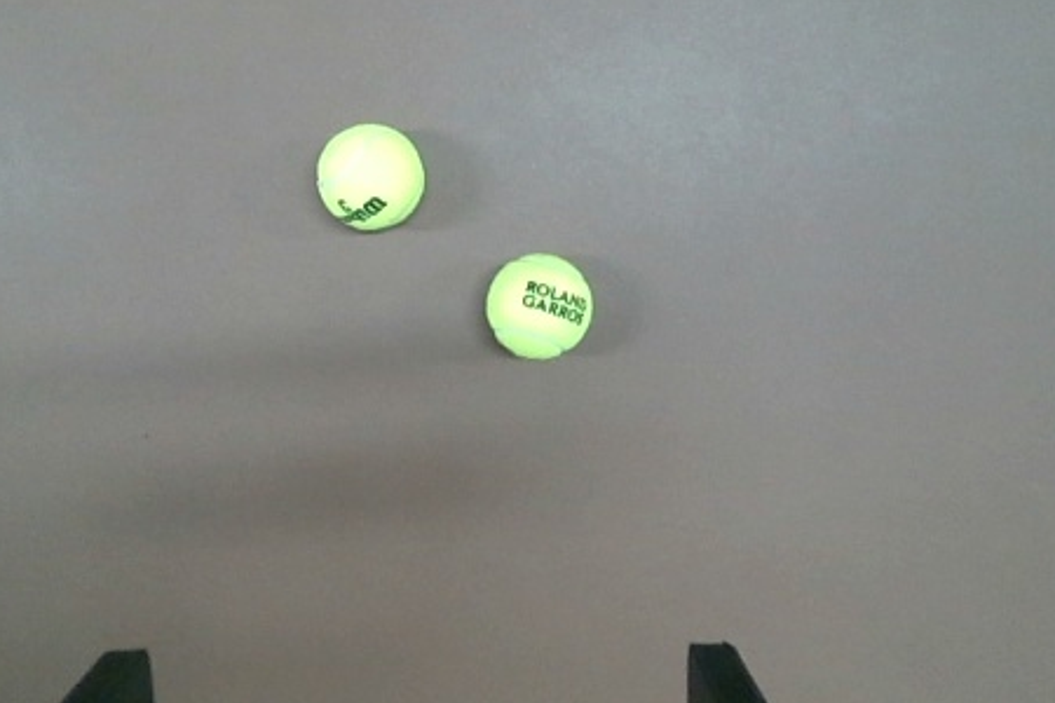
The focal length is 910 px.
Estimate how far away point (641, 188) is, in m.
0.614
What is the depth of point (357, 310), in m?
0.636
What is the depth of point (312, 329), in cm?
64.0
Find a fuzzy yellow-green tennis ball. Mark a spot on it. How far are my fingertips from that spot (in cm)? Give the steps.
Where the fingertips would meet: at (421, 662), depth ≈ 16.4 cm
Fuzzy yellow-green tennis ball: at (369, 169), depth ≈ 56.5 cm
Ahead = object depth − fingertip depth = 56.5 − 16.4 = 40.1 cm
Right of the fingertips ≈ -5.9 cm
Down from the fingertips ≈ -16.0 cm
Total distance = √(ahead² + right² + down²) = √(40.1² + (-5.9)² + (-16.0)²) = 43.6 cm
